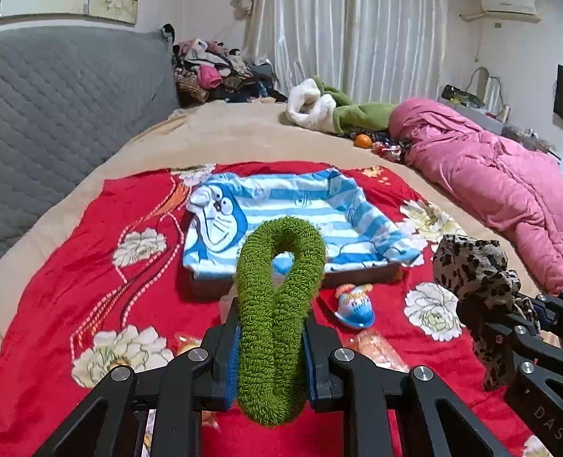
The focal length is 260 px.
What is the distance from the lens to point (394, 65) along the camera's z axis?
2.249m

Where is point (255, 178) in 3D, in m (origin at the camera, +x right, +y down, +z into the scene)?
(-0.052, -0.100, 0.512)

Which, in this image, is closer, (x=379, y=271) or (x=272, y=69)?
(x=379, y=271)

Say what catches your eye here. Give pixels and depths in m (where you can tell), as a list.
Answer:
- red flowered cloth (69,287): 0.287 m
- pink quilt (508,186)
- blue-and-white striped Doraemon cloth (309,202): 0.526 m
- small blue-and-white toy (356,307): 0.284 m
- leopard scrunchie (475,270): 0.099 m
- grey headboard (27,119)

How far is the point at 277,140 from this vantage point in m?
0.903

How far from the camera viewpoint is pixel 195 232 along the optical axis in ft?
1.214

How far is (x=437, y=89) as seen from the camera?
2.402 metres

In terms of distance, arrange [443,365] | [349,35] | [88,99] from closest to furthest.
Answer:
[443,365] → [88,99] → [349,35]

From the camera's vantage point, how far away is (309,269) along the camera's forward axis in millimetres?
111

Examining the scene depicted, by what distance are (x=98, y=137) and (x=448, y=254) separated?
3.395 feet

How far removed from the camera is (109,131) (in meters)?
0.795

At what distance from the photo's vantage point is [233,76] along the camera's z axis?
1682 mm

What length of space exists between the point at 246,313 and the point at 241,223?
37.6 centimetres

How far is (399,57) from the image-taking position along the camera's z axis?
7.189 ft

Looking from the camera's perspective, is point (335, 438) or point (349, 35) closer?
point (335, 438)

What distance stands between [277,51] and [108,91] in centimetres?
193.9

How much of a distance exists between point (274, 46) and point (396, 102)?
4.822ft

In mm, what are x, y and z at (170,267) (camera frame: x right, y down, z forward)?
(-165, 58, 360)
